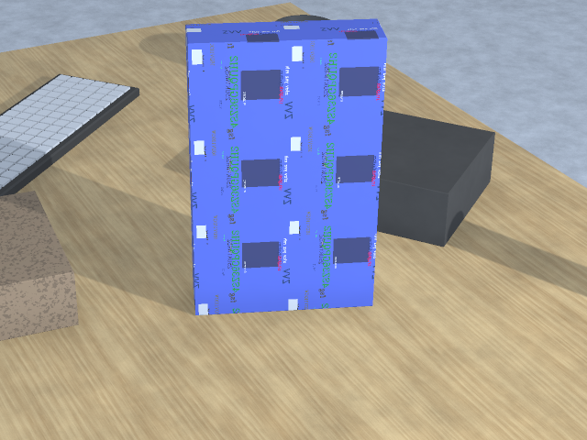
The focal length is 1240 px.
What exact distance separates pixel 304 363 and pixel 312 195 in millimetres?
164

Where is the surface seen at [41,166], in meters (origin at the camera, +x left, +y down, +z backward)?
(0.312, -0.067, -1.541)

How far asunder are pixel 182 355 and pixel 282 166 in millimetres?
209

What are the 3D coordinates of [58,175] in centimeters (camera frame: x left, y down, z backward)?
(29.2, -5.5, -154.3)

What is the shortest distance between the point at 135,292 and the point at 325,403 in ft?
0.89

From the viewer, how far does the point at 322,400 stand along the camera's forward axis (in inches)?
45.56

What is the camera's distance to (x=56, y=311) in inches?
48.84

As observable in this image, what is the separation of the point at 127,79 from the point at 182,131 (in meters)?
0.20

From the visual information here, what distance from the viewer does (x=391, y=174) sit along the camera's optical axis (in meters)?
1.41

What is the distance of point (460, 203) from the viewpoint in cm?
143.1

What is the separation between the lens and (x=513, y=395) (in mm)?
1168

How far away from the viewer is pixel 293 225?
123.7 centimetres

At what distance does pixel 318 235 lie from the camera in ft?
4.09

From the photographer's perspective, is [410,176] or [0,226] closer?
[0,226]

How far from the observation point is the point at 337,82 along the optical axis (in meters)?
1.17

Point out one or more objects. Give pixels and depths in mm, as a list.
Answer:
- keyboard (53,125): 1634 mm

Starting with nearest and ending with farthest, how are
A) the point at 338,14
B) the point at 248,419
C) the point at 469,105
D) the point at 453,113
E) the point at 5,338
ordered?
1. the point at 248,419
2. the point at 5,338
3. the point at 453,113
4. the point at 469,105
5. the point at 338,14

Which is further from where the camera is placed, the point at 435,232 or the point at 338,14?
the point at 338,14
